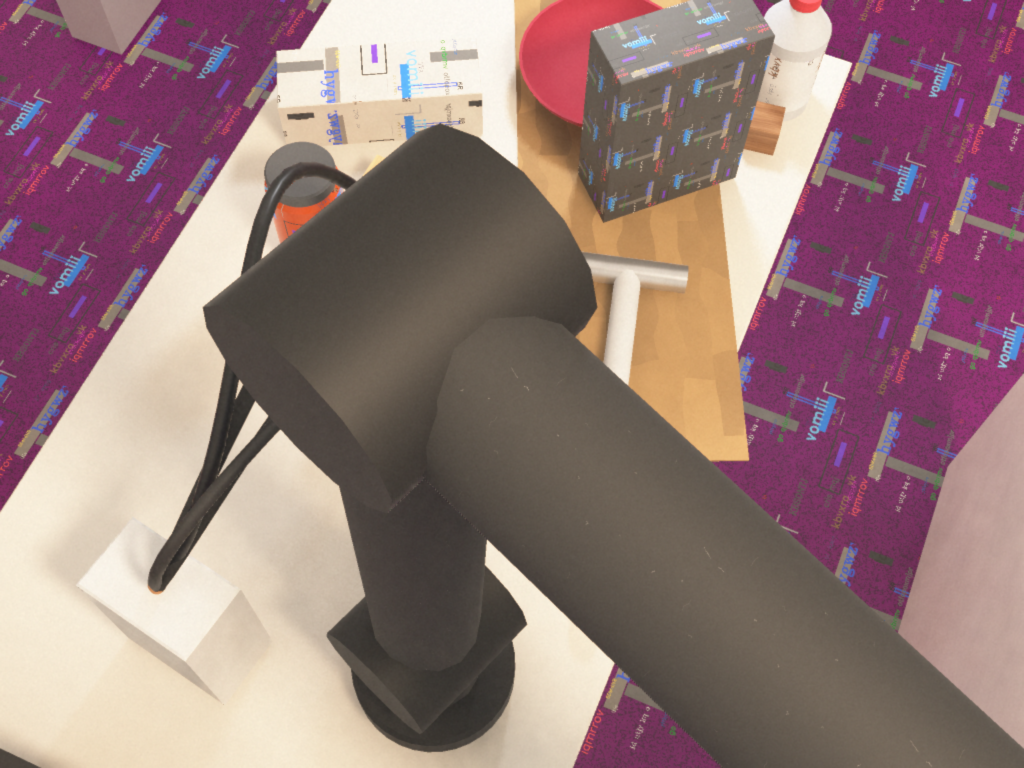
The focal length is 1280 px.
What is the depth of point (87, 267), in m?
2.15
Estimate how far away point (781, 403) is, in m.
2.05
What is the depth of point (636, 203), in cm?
124.5
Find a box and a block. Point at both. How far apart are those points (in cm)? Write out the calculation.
Box: at (378, 91), depth ≈ 124.4 cm
Block: at (765, 128), depth ≈ 126.4 cm
Gap in the image plane ≈ 38.2 cm
Depth gap = 126.4 - 124.4 = 2.0 cm
Straight-line distance = sqrt(gap in the image plane^2 + depth gap^2) = sqrt(38.2^2 + 2.0^2) = 38.3 cm
